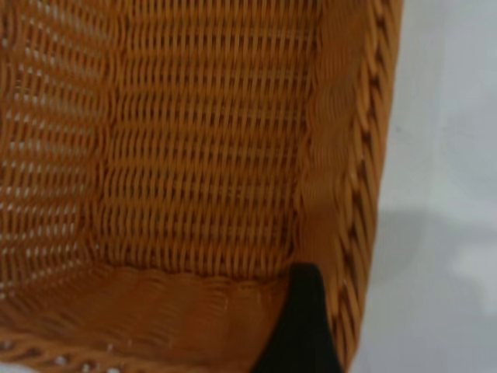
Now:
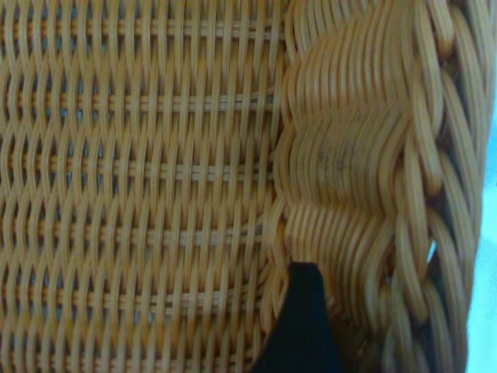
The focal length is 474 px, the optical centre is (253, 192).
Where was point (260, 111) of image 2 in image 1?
[299, 81]
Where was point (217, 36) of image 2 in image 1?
[277, 39]
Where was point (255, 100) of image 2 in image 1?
[296, 74]
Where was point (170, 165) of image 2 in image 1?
[246, 108]
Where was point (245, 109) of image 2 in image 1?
[291, 79]
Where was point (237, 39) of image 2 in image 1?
[288, 40]
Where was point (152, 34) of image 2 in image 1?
[242, 37]
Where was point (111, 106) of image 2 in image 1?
[216, 76]
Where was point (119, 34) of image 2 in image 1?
[224, 37]
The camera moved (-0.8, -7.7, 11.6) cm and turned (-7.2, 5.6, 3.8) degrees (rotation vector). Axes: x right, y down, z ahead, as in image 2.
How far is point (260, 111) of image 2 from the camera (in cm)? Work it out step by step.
Match in image 1: (299, 81)
Lens distortion: small
Without the rotation = (299, 81) rotated by (7.2, -5.6, -3.8) degrees = (244, 15)
Parallax in y = 15 − 111 = -96 px
Pixels from centre = 15 − 192 = -177 px
Depth = (focal length × move down − pixels from centre × move ahead) / parallax = (474 × (-7.7) − (-177) × 11.6) / (-96) = (-3649.8 − (-2053.2)) / (-96) = -1596.6 / (-96) = 16.6 cm
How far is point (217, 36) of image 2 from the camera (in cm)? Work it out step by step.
Match in image 1: (277, 39)
Lens distortion: small
Without the rotation = (277, 39) rotated by (7.2, -5.6, -3.8) degrees = (218, -30)
Parallax in y = -30 − 36 = -66 px
Pixels from centre = -30 − 192 = -222 px
Depth = (focal length × move down − pixels from centre × move ahead) / parallax = (474 × (-7.7) − (-222) × 11.6) / (-66) = (-3649.8 − (-2575.2)) / (-66) = -1074.6 / (-66) = 16.3 cm
